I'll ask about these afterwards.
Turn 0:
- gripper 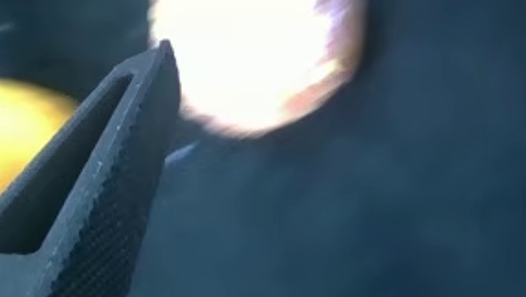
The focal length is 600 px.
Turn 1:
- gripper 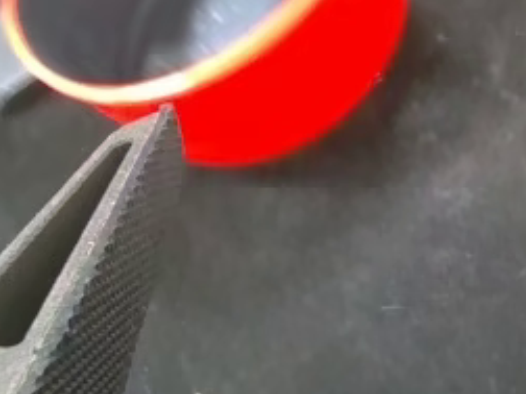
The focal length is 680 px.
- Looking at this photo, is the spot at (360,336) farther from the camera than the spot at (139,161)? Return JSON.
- {"answer": true}
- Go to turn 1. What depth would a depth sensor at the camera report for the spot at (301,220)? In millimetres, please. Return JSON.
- {"answer_mm": 278}
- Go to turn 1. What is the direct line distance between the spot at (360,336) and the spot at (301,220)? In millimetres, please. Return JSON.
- {"answer_mm": 54}
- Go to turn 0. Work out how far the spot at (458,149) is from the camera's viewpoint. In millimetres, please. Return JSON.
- {"answer_mm": 229}
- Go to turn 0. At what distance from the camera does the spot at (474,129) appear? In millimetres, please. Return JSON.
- {"answer_mm": 226}
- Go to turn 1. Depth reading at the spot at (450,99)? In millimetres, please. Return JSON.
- {"answer_mm": 272}
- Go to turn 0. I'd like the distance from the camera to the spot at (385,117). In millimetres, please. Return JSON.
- {"answer_mm": 235}
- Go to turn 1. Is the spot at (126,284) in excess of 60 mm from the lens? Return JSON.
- {"answer": true}
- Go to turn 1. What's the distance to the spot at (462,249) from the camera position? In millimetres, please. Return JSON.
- {"answer_mm": 247}
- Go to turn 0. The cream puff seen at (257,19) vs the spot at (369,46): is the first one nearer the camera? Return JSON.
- {"answer": true}
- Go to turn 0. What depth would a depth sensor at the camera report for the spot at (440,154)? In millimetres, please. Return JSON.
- {"answer_mm": 231}
